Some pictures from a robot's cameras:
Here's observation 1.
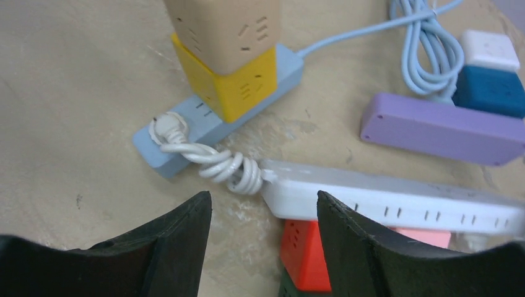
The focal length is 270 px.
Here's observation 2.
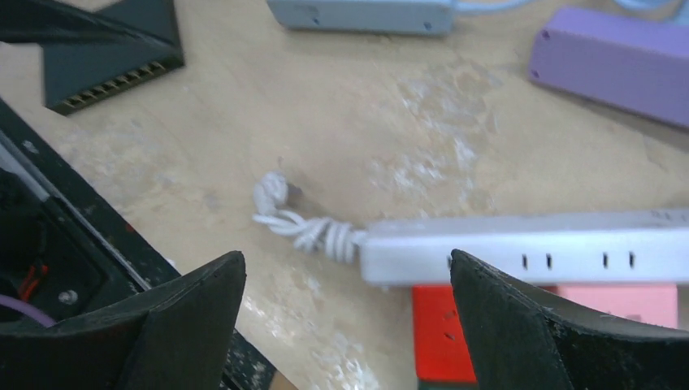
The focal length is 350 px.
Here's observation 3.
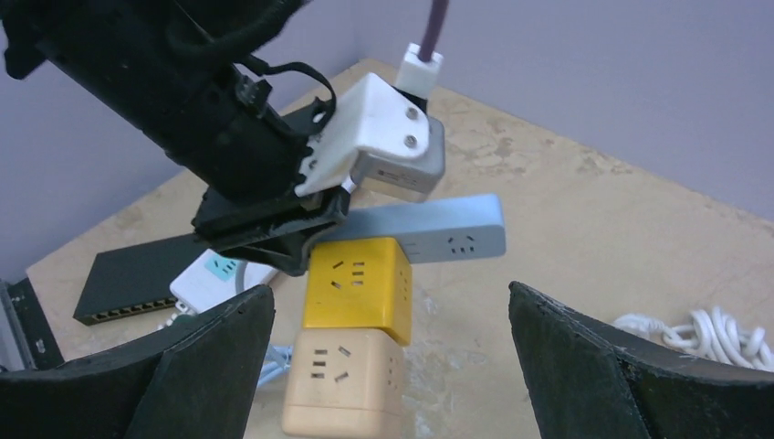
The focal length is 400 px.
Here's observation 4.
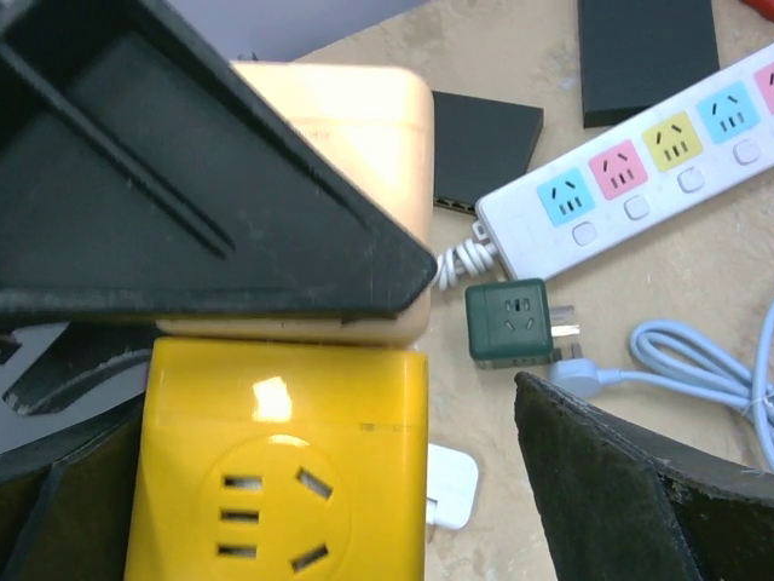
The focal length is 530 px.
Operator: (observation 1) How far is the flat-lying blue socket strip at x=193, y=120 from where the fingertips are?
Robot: 11.8 cm
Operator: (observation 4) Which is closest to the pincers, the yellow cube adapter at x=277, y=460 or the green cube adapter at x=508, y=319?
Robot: The yellow cube adapter
